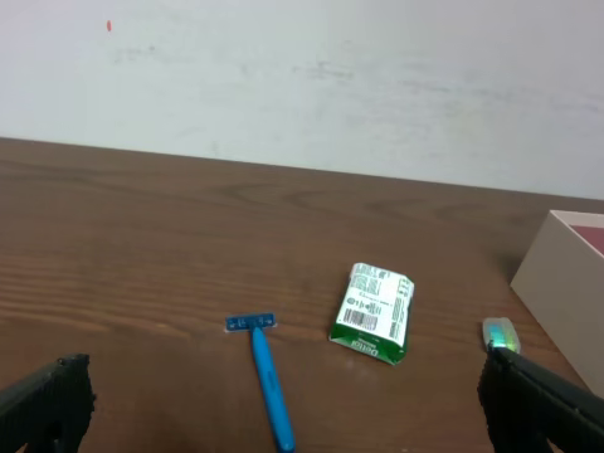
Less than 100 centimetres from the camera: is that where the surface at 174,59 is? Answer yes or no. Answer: Yes.
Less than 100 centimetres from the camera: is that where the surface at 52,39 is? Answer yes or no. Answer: Yes.
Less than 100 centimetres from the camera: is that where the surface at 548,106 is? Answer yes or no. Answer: Yes.
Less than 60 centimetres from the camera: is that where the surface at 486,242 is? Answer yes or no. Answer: Yes.
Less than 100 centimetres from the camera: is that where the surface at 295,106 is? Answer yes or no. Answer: Yes.
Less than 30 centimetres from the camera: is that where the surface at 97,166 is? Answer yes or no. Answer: No.
